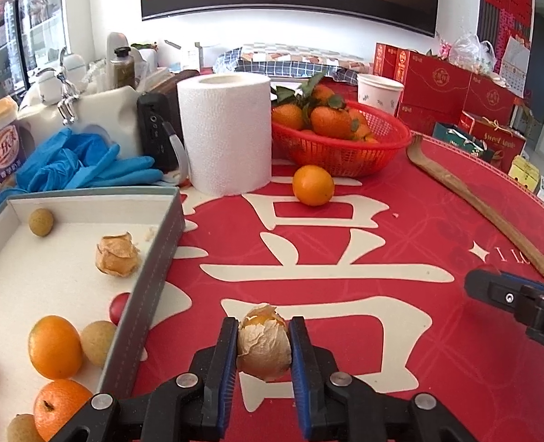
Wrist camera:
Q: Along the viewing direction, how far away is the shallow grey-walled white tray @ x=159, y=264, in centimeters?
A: approx. 16.4 cm
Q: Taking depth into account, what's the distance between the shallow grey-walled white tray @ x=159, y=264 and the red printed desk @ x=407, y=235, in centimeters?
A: approx. 19.3 cm
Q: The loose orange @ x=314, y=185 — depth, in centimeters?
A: approx. 22.4 cm
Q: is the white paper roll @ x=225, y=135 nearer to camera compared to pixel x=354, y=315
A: no
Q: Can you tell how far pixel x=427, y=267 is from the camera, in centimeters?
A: approx. 19.1 cm
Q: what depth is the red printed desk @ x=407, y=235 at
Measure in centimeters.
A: approx. 21.9 cm
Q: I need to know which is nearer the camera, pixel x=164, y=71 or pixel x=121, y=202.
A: pixel x=121, y=202
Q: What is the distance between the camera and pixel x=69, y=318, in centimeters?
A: approx. 14.1 cm
